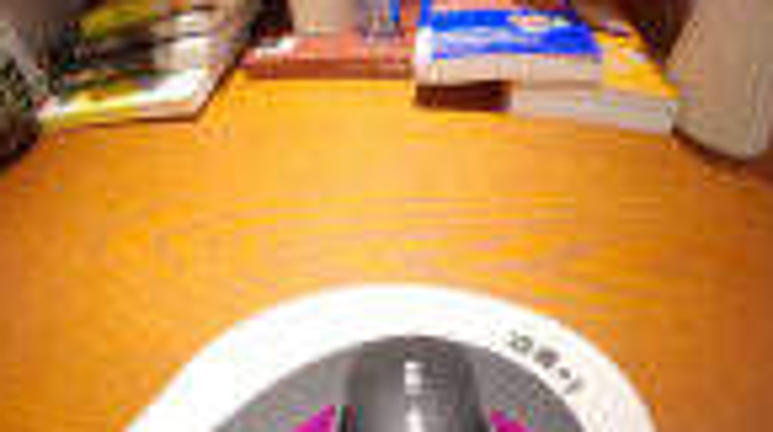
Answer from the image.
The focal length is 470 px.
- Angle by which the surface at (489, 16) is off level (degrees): 7
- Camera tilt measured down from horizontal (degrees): 46
